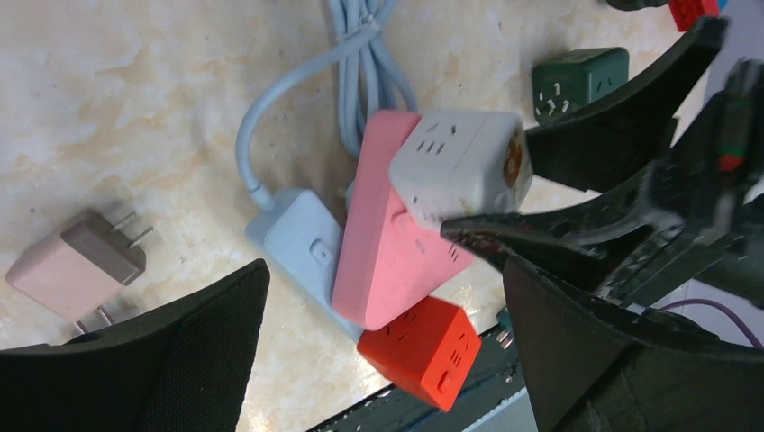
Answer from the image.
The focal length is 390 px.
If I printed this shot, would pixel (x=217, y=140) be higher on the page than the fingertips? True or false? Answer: True.
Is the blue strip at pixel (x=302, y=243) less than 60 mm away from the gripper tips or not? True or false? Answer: false
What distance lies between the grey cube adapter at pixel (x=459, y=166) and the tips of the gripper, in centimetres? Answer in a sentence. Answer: Distance from the claw tips to the grey cube adapter at pixel (x=459, y=166) is estimated at 7.1 cm.
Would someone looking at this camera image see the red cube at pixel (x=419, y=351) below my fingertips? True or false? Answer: True.
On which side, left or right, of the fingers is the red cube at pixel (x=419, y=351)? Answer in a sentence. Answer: The lateral correction needed for the red cube at pixel (x=419, y=351) is to the right.
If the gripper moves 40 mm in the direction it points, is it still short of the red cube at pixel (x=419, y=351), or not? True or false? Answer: false
